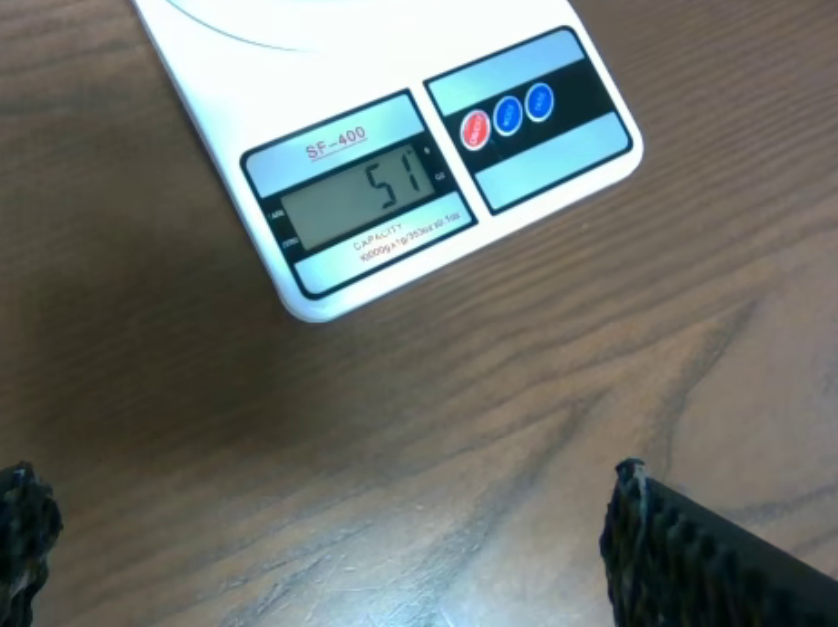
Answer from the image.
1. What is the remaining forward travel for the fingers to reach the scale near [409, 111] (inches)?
5.8 in
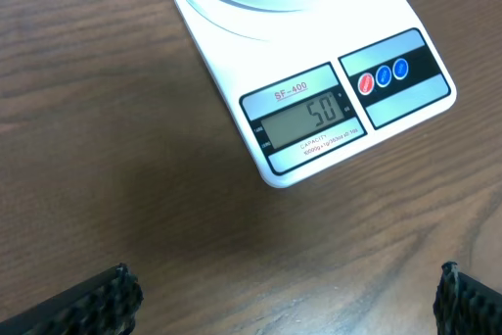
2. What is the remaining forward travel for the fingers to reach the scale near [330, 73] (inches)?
5.8 in
